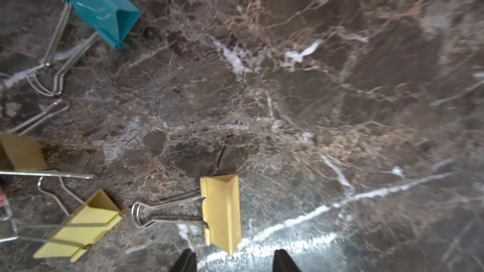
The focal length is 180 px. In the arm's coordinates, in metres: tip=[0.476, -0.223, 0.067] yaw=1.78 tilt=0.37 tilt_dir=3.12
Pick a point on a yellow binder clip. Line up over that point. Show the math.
Yellow binder clip: pixel (220, 222)
Where the gripper would land: (231, 227)
Gap right in the picture ≈ -0.008 m
Gap up in the picture ≈ 0.002 m
Picture right, in the arm's axes = (cos(yaw), sin(yaw)) = (cos(1.78), sin(1.78)) = (-0.208, 0.978)
Picture up, in the arm's axes = (-sin(yaw), cos(yaw)) = (-0.978, -0.208)
Move = gap right * picture right + gap up * picture up = -0.008 * (-0.208, 0.978) + 0.002 * (-0.978, -0.208) = (0.000, -0.008) m
Target = tip + move = (0.476, -0.223) + (0.000, -0.008) = (0.476, -0.231) m
Distance to move = sqrt(0.000^2 + (-0.008)^2) = 0.008 m
Lined up to begin with (within 0.02 m)? 0.008 < 0.02, so yes
